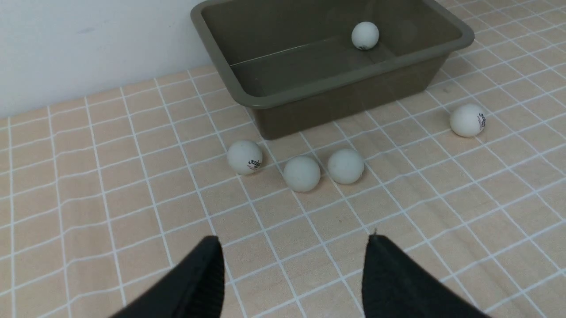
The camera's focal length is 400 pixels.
Is point column 240, row 53 less than 100 cm from the camera?
[a] No
[b] Yes
-> b
Estimate the distance between the camera and point column 103, row 64.
[a] 93.8 cm
[b] 54.4 cm
[c] 161.6 cm
[d] 278.4 cm
-> b
Measure how far point column 256, row 258 and point column 166, row 250 are from each other.
[a] 9.2 cm
[b] 14.9 cm
[c] 24.2 cm
[d] 39.5 cm
-> a
From the camera, how far is point column 543, row 140?
[a] 27.4 cm
[b] 158.6 cm
[c] 49.2 cm
[d] 88.3 cm
-> c
farther from camera: point column 55, row 91 than point column 256, row 258?
[a] No
[b] Yes
-> b
What depth does the camera see point column 166, row 250 at?
[a] 88.3 cm
[b] 40.1 cm
[c] 59.5 cm
-> b
Estimate how far from the lens point column 307, row 230 is.
[a] 10.3 cm
[b] 41.4 cm
[c] 5.1 cm
[d] 20.6 cm
-> b
